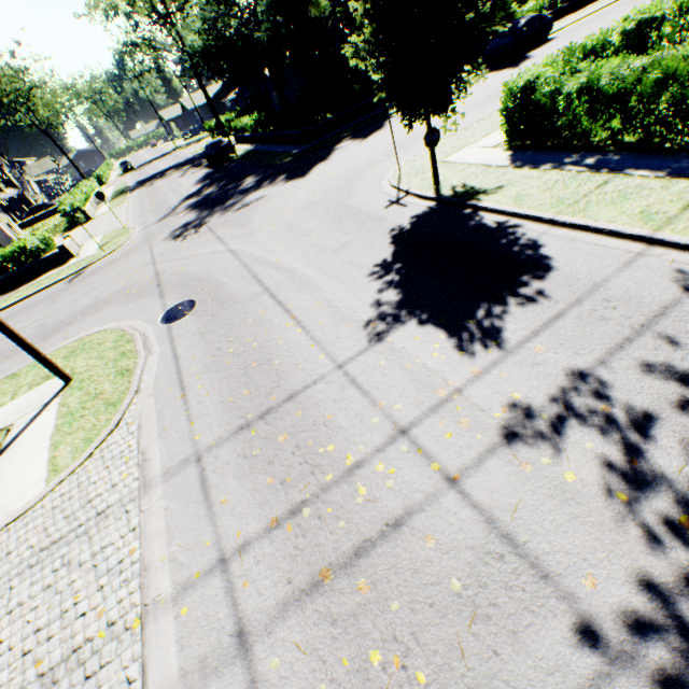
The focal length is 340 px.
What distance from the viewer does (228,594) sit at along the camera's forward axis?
3.82m

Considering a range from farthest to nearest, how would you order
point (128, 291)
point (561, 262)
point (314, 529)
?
point (128, 291)
point (561, 262)
point (314, 529)

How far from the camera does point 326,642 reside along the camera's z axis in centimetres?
324

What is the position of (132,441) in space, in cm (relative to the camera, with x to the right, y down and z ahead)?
(-385, 177, 626)

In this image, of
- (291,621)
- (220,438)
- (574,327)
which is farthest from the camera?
(220,438)

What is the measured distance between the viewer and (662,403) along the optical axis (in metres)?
3.87

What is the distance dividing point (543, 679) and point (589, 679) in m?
0.32

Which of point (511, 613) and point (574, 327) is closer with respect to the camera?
point (511, 613)

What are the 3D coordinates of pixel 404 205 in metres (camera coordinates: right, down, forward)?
(1.80, -4.20, 10.38)

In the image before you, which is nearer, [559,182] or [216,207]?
[559,182]

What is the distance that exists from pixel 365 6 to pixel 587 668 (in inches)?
443

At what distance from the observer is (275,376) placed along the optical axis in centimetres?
636

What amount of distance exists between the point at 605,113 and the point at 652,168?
199cm

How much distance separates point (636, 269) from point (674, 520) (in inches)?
158

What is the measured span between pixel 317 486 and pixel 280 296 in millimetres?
5276

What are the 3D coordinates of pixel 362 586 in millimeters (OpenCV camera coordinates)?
(180, 2443, 3482)

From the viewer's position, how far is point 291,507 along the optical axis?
4.35m

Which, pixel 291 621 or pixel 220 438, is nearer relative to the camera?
pixel 291 621

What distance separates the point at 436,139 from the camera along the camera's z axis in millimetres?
9562

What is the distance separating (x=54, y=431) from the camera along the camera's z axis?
23.7 feet

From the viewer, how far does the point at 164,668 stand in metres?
3.50

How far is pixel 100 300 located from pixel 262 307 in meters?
8.29

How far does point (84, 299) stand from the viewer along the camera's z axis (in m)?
13.6
